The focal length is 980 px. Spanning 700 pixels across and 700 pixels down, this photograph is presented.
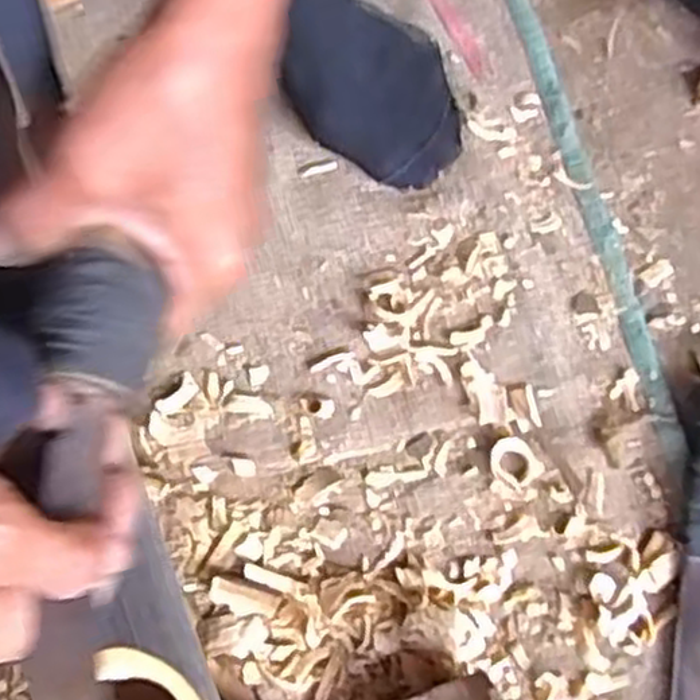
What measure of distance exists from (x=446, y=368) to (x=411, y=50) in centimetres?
21.0

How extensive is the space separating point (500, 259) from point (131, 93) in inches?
11.64

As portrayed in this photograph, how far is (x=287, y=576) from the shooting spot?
1.639 ft

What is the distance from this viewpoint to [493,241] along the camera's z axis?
23.58 inches

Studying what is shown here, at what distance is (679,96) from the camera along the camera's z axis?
2.160 ft

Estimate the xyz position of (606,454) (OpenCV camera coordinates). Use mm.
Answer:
(142, 59, 536)

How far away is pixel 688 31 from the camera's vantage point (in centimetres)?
67.5

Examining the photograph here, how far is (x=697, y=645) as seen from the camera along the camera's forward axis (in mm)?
481

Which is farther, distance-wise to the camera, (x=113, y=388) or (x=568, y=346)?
(x=568, y=346)

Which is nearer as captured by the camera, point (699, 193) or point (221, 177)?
point (221, 177)

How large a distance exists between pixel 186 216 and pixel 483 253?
0.858 feet

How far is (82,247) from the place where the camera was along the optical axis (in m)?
0.380

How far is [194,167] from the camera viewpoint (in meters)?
0.366

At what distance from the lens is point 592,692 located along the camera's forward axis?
18.69 inches

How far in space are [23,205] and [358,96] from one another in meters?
0.291

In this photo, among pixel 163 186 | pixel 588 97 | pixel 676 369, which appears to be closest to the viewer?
pixel 163 186

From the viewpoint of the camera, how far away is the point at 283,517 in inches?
20.49

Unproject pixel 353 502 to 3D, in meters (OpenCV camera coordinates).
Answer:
(0.002, 0.084, 0.527)

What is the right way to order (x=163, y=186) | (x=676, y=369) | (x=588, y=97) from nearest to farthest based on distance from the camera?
(x=163, y=186), (x=676, y=369), (x=588, y=97)

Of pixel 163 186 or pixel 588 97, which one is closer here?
pixel 163 186

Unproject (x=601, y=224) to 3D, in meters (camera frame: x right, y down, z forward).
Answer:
(0.154, -0.074, 0.609)

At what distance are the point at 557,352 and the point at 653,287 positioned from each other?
7.4 cm

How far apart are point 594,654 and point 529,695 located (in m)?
0.040
